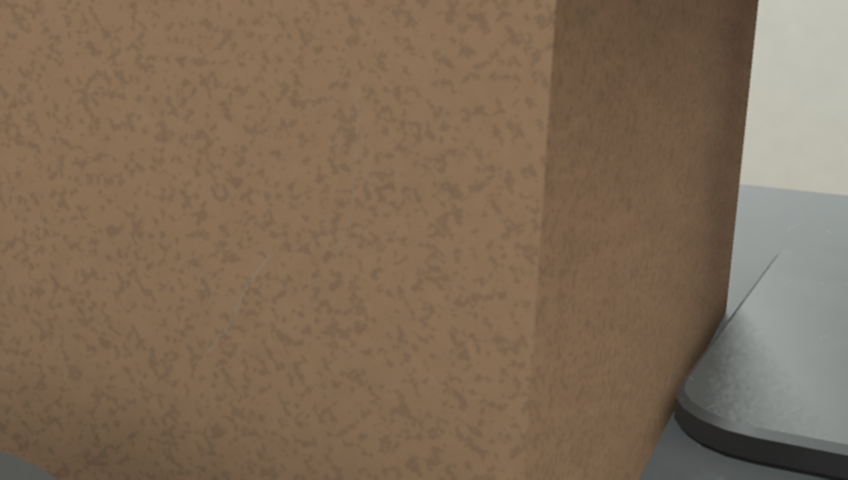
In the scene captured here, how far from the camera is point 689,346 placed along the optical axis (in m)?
0.359

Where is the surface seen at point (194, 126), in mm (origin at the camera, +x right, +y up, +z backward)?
(-37, 19, -202)

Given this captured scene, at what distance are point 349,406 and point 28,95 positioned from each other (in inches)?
3.03

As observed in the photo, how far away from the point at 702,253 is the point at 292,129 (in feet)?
0.639

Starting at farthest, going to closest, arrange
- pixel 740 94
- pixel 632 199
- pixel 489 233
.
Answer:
pixel 740 94 → pixel 632 199 → pixel 489 233

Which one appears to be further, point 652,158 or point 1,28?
point 652,158

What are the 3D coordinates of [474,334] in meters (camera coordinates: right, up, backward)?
(0.008, -0.015, -0.191)

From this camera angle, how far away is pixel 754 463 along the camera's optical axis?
0.311 metres

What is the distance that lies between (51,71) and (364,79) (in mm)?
58

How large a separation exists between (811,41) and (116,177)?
3479 millimetres

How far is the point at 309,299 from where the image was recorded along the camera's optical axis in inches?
7.90

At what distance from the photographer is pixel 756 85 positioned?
3.514 metres

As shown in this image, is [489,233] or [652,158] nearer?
[489,233]

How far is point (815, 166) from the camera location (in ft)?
11.568

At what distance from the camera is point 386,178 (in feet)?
0.627

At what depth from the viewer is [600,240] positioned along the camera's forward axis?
0.225 meters

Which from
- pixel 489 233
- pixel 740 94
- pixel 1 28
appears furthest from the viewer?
pixel 740 94

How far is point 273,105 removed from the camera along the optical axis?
0.642 feet

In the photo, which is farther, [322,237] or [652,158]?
[652,158]

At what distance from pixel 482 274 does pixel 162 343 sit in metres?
0.061

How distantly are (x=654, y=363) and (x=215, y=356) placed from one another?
0.427 ft

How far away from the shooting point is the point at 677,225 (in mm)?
308

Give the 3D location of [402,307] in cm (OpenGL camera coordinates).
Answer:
(-0.3, -1.1, -19.5)
